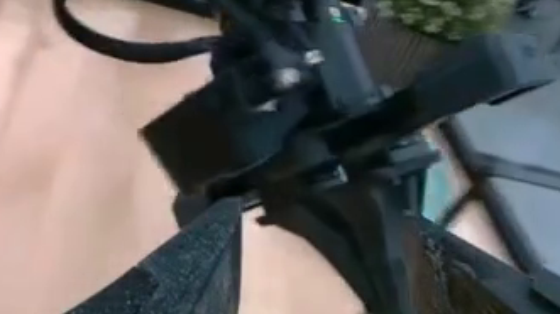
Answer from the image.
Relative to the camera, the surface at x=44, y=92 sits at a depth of 19in.
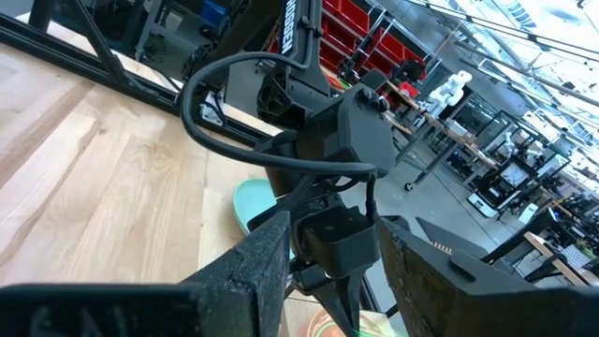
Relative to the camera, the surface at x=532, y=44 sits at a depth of 203in.
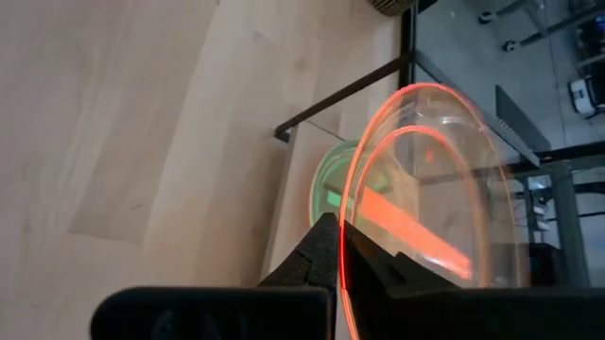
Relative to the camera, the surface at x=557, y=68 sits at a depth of 163in.
